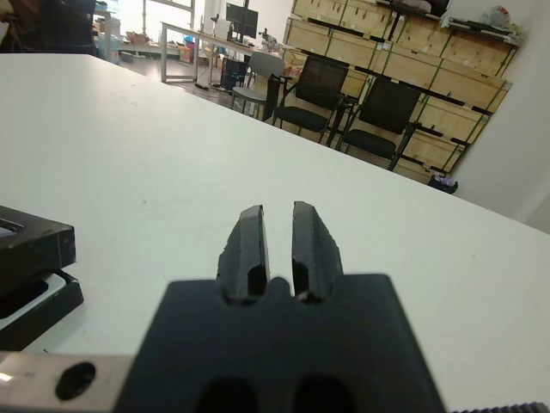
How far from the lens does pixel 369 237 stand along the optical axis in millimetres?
332

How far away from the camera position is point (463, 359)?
0.21 m

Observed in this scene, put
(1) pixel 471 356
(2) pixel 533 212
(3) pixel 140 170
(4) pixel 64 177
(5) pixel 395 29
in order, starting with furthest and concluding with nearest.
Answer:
(5) pixel 395 29 → (2) pixel 533 212 → (3) pixel 140 170 → (4) pixel 64 177 → (1) pixel 471 356

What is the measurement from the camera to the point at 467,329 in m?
0.24

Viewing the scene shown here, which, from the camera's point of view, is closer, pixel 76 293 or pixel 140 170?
pixel 76 293

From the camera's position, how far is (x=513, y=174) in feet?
7.31

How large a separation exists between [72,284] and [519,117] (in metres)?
3.07

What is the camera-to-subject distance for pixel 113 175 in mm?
297

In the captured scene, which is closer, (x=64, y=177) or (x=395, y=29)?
(x=64, y=177)

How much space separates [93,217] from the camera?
0.23 metres

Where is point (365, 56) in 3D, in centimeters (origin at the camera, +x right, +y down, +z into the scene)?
(87.4, -175.8, 272.2)

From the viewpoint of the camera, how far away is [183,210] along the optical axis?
277 millimetres

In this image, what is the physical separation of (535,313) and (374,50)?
10.221 ft

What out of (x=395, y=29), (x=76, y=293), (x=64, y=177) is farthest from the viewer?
(x=395, y=29)

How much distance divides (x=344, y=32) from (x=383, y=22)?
406 millimetres

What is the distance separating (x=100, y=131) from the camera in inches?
14.96

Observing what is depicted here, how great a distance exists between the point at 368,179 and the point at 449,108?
258.6 cm

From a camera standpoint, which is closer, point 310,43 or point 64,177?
point 64,177

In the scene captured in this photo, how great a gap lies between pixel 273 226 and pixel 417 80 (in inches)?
113.24

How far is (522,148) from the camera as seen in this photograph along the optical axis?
7.086 feet

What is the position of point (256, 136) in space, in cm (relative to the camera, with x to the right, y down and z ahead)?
(-5.8, -17.8, 53.9)

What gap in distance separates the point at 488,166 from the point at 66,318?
304.5 centimetres

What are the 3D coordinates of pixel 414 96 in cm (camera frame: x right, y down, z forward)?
(121.1, -114.8, 235.7)
